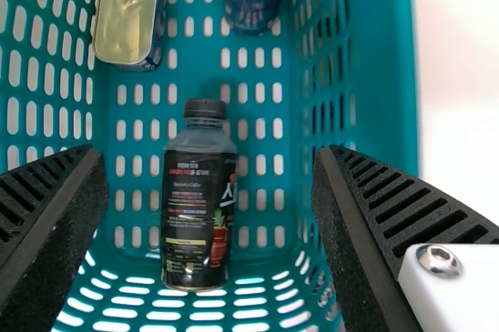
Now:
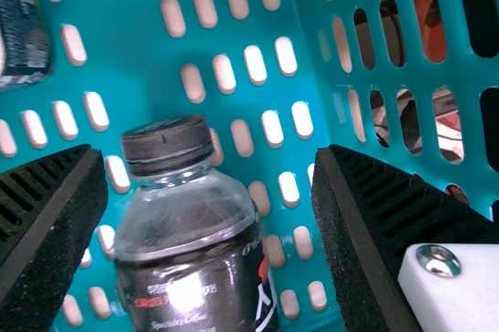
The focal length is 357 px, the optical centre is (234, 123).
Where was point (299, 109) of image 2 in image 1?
[277, 122]
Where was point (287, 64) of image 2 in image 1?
[276, 96]
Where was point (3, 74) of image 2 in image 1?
[145, 58]
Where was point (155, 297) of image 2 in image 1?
[179, 169]
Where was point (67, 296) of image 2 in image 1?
[121, 191]
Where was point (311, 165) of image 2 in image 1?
[276, 155]
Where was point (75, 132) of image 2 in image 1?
[157, 102]
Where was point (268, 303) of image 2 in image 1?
[230, 195]
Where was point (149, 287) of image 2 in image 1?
[178, 164]
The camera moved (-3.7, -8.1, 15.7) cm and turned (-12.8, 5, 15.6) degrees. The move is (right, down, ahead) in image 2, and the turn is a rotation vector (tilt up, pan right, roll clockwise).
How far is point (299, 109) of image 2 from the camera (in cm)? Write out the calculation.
Same point in image 1: (277, 122)
Lens distortion: small
With the camera's turn undone = (277, 122) rotated by (12.8, -5, -15.6) degrees = (234, 34)
Shift in y = 34 − 109 = -75 px
Pixels from centre = 34 − 123 = -89 px
Depth = (focal length × move down − pixels from centre × move ahead) / shift = (357 × (-8.1) − (-89) × 15.7) / (-75) = (-2891.7 − (-1397.3)) / (-75) = -1494.4 / (-75) = 19.9 cm
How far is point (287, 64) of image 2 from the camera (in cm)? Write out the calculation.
Same point in image 1: (276, 96)
Lens distortion: small
With the camera's turn undone = (276, 96) rotated by (12.8, -5, -15.6) degrees = (226, 8)
Shift in x = 226 − 287 = -61 px
Pixels from centre = 226 − 234 = -8 px
Depth = (focal length × move right − pixels from centre × move ahead) / shift = (357 × (-3.7) − (-8) × 15.7) / (-61) = (-1320.9 − (-125.6)) / (-61) = -1195.3 / (-61) = 19.6 cm
